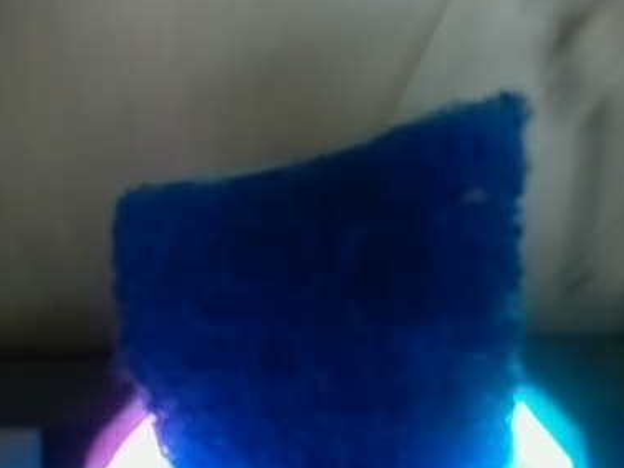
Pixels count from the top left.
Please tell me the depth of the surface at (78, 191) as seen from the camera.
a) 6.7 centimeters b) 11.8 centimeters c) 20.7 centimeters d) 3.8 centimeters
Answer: a) 6.7 centimeters
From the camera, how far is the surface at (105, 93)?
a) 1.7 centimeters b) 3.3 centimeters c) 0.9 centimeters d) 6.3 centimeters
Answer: d) 6.3 centimeters
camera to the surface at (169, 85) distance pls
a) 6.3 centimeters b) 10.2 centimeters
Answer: a) 6.3 centimeters
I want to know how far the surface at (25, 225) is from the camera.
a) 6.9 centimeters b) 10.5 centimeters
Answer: a) 6.9 centimeters
